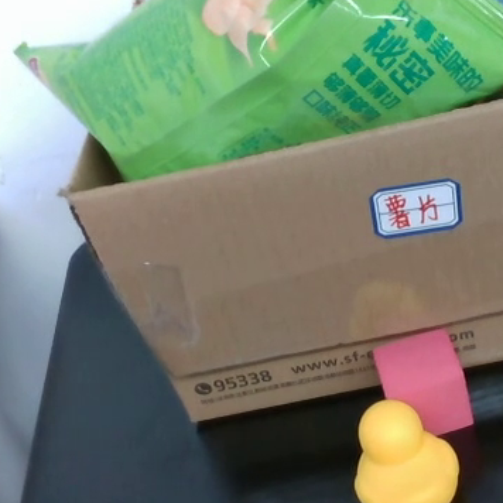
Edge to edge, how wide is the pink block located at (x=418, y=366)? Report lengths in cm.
Something like 3.6 centimeters.
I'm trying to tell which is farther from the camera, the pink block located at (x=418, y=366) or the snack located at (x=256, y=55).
The pink block is further away.
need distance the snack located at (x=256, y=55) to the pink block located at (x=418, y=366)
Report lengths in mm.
My estimate is 158 millimeters.
